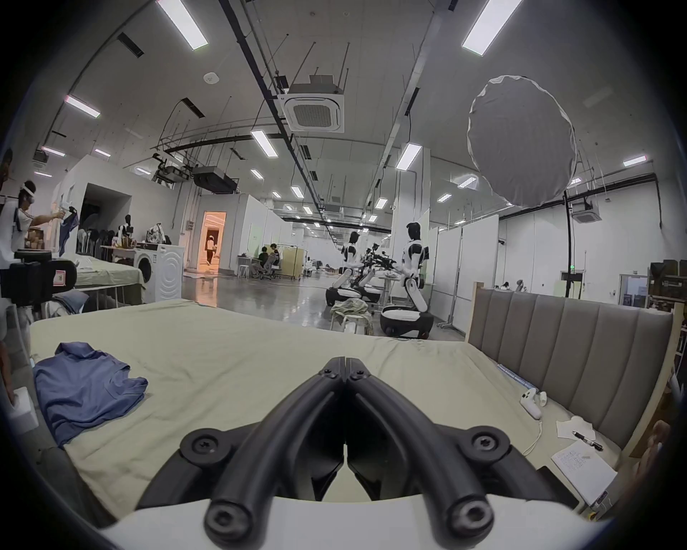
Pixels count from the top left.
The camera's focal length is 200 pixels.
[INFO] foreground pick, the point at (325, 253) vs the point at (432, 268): The point at (432, 268).
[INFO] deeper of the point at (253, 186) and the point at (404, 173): The point at (253, 186).
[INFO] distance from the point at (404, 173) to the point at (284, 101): 4.79 metres.
